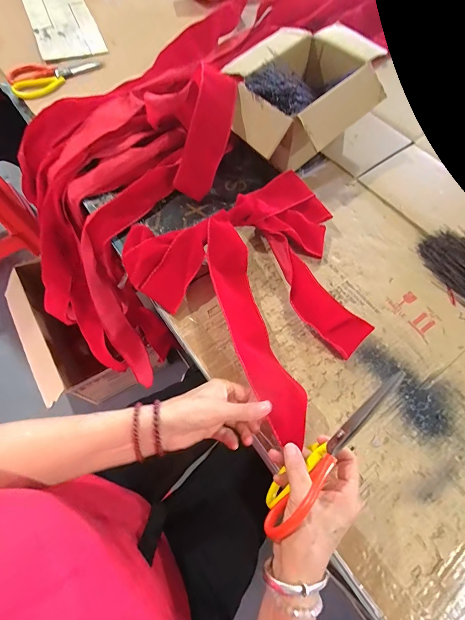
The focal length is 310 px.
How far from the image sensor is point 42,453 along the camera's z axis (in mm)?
320

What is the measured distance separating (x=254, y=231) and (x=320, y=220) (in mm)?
111

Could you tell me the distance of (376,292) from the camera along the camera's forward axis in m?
0.492

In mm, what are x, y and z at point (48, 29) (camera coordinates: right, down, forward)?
(-435, -662, 736)

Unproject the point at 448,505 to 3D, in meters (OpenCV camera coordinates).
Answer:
(0.259, 0.235, 0.374)

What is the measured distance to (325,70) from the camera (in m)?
0.586

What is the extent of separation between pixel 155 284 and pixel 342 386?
0.305 m

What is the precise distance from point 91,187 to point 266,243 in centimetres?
32.3

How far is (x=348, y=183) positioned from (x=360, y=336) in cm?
31.7

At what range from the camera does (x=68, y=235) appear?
669mm

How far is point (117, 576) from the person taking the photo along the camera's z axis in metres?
0.264

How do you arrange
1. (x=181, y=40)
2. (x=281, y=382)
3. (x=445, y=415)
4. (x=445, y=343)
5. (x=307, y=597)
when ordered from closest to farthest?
(x=307, y=597) < (x=281, y=382) < (x=445, y=415) < (x=445, y=343) < (x=181, y=40)

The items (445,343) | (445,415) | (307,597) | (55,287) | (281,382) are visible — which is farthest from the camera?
(55,287)

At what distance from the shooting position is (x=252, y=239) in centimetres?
53.0

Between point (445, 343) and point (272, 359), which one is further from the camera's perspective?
point (445, 343)

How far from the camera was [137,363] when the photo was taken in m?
0.758

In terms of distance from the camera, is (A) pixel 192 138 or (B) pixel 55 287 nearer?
(A) pixel 192 138

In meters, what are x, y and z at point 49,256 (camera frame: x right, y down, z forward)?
(-0.426, -0.124, 0.726)

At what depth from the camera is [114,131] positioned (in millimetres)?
570

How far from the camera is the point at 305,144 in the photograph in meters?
0.558

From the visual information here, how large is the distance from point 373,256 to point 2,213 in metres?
1.231

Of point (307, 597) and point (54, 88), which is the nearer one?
point (307, 597)

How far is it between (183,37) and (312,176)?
0.436 meters
